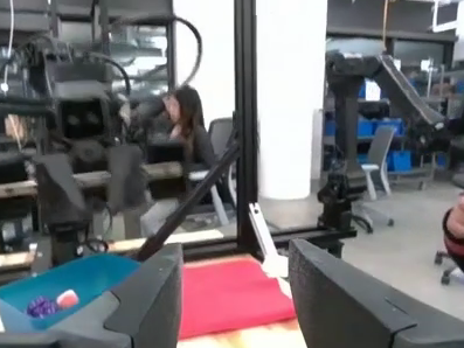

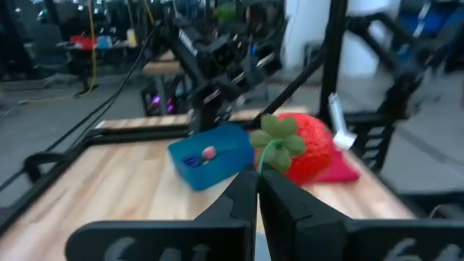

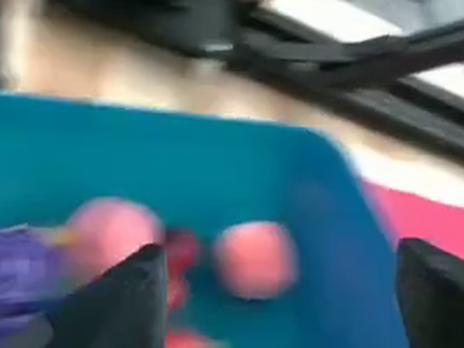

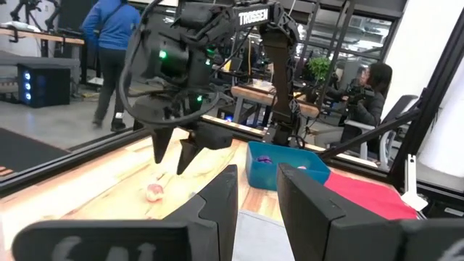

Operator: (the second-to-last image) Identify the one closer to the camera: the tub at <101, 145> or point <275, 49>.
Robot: The tub at <101, 145>
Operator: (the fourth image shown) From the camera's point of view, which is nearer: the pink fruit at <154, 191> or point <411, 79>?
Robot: The pink fruit at <154, 191>
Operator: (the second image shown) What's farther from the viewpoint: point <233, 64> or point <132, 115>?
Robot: Point <132, 115>
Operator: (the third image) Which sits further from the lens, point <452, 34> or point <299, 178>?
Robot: Point <452, 34>
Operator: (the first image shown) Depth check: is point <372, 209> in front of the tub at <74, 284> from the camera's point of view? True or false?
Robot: False
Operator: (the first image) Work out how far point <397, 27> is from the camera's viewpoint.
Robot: 17.3 feet
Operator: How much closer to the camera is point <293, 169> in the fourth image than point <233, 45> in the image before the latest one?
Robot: 0.8 feet
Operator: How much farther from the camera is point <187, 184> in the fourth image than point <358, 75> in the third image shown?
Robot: 0.4 feet
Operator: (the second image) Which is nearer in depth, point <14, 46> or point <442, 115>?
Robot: Point <442, 115>
